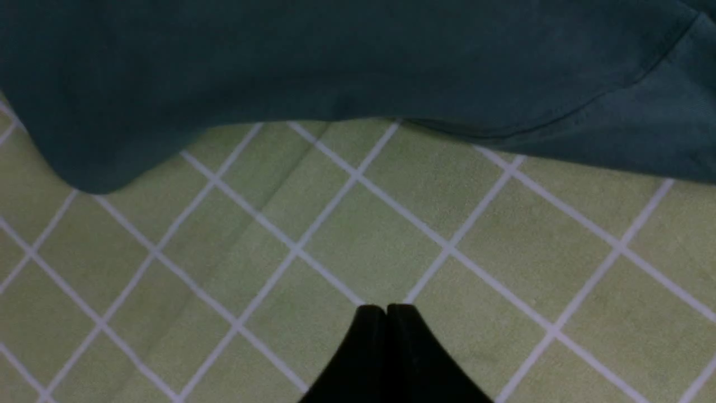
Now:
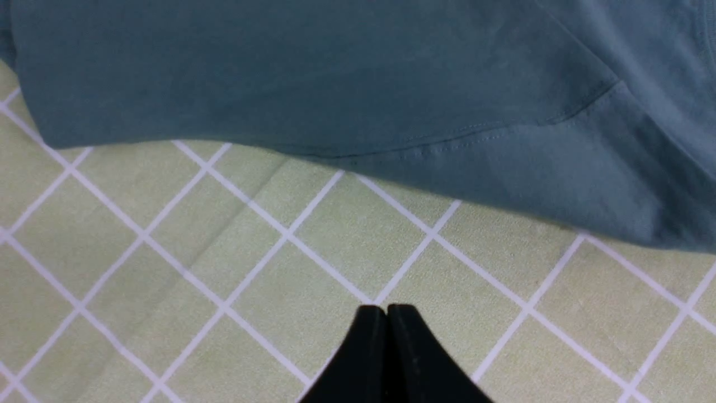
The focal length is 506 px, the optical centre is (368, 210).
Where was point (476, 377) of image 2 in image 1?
[562, 321]
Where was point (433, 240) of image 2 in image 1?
[511, 177]
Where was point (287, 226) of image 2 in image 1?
[355, 166]
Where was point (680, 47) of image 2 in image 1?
out of view
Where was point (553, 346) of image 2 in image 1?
[648, 287]
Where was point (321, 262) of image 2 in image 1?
[392, 203]
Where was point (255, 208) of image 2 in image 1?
[321, 149]
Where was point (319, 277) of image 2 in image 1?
[390, 218]
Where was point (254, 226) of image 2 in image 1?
[321, 168]
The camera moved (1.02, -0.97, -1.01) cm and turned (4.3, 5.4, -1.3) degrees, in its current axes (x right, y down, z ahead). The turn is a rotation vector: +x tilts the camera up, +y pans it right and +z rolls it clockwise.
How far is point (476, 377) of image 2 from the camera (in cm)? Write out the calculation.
In image 1: (562, 321)
Lens distortion: small
Without the rotation = (562, 321) rotated by (-4.3, -5.4, 1.3) degrees = (509, 361)
Disparity in x = 509 − 476 = 33 px
Pixels from centre = 509 − 368 = 141 px
Depth = (focal length × move right − pixels from centre × move ahead) / disparity = (506 × 1.02 − 141 × (-1.01)) / 33 = (516.12 − (-142.41)) / 33 = 658.53 / 33 = 20.0 cm
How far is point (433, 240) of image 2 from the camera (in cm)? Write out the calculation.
In image 1: (511, 177)
Lens distortion: small
Without the rotation = (511, 177) rotated by (-4.3, -5.4, 1.3) degrees = (461, 218)
Disparity in x = 461 − 433 = 28 px
Pixels from centre = 461 − 368 = 93 px
Depth = (focal length × move right − pixels from centre × move ahead) / disparity = (506 × 1.02 − 93 × (-1.01)) / 28 = (516.12 − (-93.93)) / 28 = 610.05 / 28 = 21.8 cm
